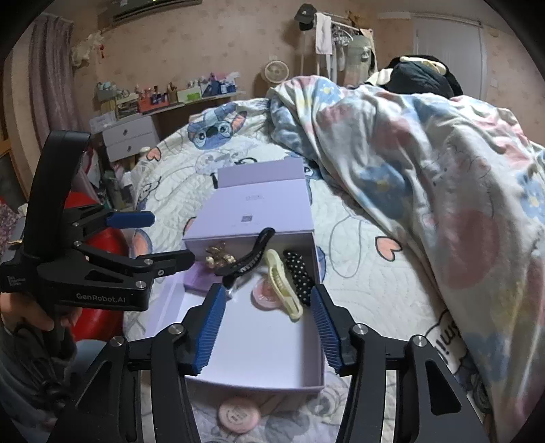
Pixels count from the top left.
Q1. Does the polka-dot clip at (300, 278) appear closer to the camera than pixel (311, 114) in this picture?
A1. yes

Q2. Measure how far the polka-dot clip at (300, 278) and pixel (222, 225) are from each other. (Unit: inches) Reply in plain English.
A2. A straight line from the polka-dot clip at (300, 278) to pixel (222, 225) would be 6.4 inches long.

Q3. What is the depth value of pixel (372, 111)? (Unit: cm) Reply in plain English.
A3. The distance from the camera to pixel (372, 111) is 40.6 centimeters.

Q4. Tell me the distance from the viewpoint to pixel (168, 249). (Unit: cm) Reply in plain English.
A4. Looking through the camera, pixel (168, 249) is about 39.1 centimeters away.

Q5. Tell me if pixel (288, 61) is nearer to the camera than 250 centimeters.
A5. yes

